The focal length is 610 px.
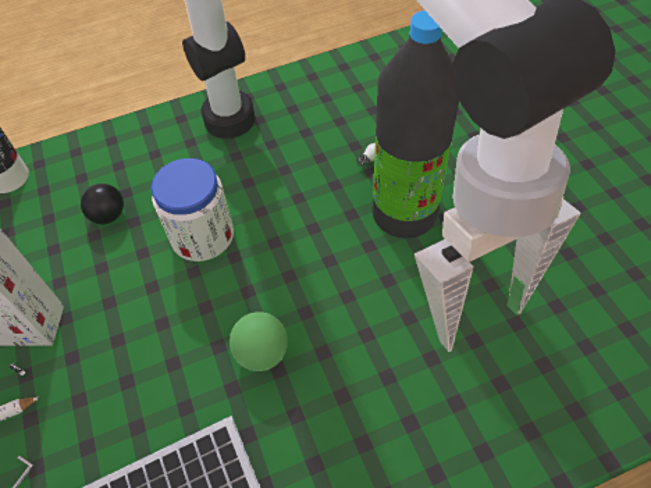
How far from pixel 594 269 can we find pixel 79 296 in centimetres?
65.4

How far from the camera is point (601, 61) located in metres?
0.341

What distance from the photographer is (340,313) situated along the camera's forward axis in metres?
0.754

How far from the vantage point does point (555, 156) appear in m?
0.408

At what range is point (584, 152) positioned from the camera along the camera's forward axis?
0.880 metres

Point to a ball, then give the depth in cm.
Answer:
(102,203), 79.8 cm

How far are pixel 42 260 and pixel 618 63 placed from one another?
3.027ft

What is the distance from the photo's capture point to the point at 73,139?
0.932 meters

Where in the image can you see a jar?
(192, 209)

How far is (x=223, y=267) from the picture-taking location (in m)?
0.796

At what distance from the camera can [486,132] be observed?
0.384 metres

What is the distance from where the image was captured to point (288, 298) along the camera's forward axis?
2.519 ft

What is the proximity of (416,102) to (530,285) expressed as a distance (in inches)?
8.40

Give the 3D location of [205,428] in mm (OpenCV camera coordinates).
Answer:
(-131, 201, 670)

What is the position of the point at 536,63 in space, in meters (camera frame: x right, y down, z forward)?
(0.112, -0.096, 0.323)
